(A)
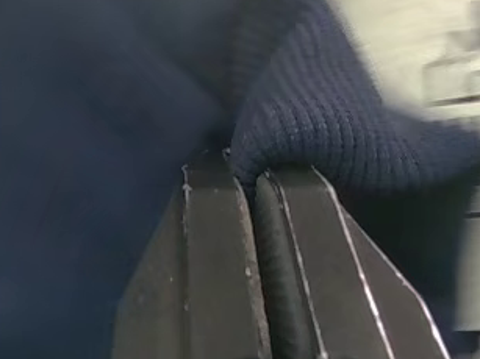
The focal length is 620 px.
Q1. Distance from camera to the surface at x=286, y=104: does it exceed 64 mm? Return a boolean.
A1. True

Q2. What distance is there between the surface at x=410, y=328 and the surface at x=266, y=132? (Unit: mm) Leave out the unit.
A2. 33

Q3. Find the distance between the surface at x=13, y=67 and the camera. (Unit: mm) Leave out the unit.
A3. 97

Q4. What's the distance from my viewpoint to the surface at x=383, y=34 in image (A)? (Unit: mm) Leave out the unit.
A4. 110

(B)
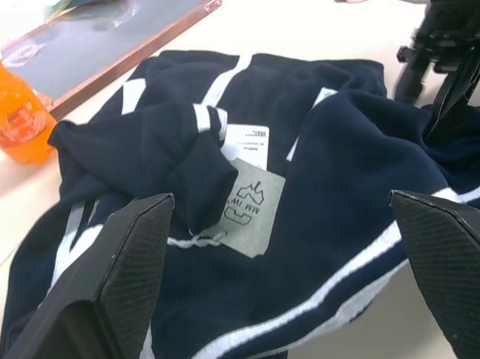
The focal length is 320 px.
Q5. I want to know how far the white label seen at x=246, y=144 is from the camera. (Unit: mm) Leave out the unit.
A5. 270

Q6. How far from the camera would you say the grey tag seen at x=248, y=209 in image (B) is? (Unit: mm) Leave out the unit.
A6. 231

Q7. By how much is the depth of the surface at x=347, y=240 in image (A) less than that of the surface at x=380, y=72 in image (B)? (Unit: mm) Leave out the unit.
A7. 230

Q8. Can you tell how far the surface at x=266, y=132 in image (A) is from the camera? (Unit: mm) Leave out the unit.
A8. 87

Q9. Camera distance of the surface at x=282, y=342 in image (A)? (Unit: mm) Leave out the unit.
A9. 68

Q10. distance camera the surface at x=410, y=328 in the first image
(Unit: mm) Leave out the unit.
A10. 65

